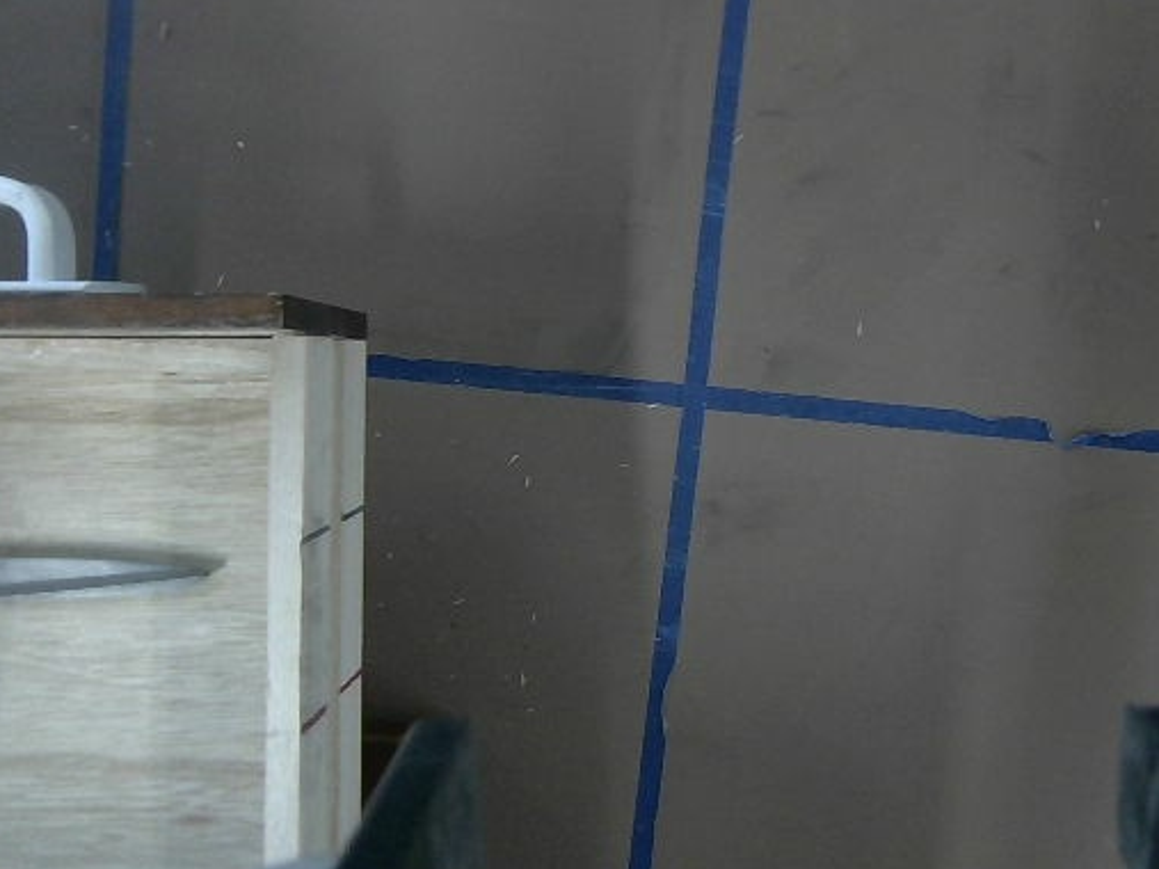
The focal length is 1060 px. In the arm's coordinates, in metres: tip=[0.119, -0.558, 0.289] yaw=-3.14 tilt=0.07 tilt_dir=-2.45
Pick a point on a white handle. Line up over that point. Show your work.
White handle: pixel (44, 213)
Spot straight below the gripper: (711, 442)
Offset right in the picture ≈ -0.191 m
Offset up in the picture ≈ 0.090 m
Picture right, in the arm's axes = (cos(yaw), sin(yaw)) = (cos(-3.14), sin(-3.14)) = (-1.000, -0.002)
Picture up, in the arm's axes = (-sin(yaw), cos(yaw)) = (0.002, -1.000)
Move = offset right × picture right + offset up × picture up = -0.191 × (-1.000, -0.002) + 0.090 × (0.002, -1.000) = (0.191, -0.090) m
Goal = tip + move = (0.119, -0.558) + (0.191, -0.090) = (0.310, -0.648) m
Distance to move = √(0.191² + (-0.090)²) = 0.211 m
Lined up to begin with (within 0.02 m)? 0.211 ≥ 0.02, so no
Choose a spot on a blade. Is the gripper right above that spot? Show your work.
Blade: pixel (3, 575)
Spot straight below the gripper: (711, 442)
Offset right in the picture ≈ -0.224 m
Offset up in the picture ≈ -0.019 m
Picture right, in the arm's axes = (cos(yaw), sin(yaw)) = (cos(-3.14), sin(-3.14)) = (-1.000, -0.002)
Picture up, in the arm's axes = (-sin(yaw), cos(yaw)) = (0.002, -1.000)
Move = offset right × picture right + offset up × picture up = -0.224 × (-1.000, -0.002) + (-0.019) × (0.002, -1.000) = (0.224, 0.019) m
Goal = tip + move = (0.119, -0.558) + (0.224, 0.019) = (0.343, -0.539) m
Distance to move = √(0.224² + 0.019²) = 0.225 m
Lined up (within 0.02 m)? 0.225 ≥ 0.02, so no
